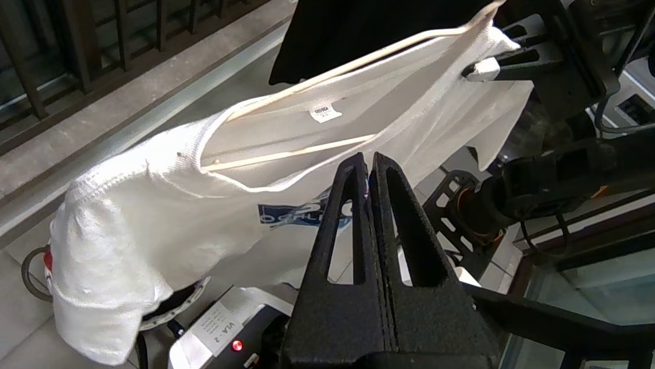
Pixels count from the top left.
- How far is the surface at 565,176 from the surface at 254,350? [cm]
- Approximately 81.3 cm.
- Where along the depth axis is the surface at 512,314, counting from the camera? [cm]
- Maybe 33.4 cm.
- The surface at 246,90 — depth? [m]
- Roughly 1.443 m.
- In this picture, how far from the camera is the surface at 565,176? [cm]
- It's 48.4 cm away.
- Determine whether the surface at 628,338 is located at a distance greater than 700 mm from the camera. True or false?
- false
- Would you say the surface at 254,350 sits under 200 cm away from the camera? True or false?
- true
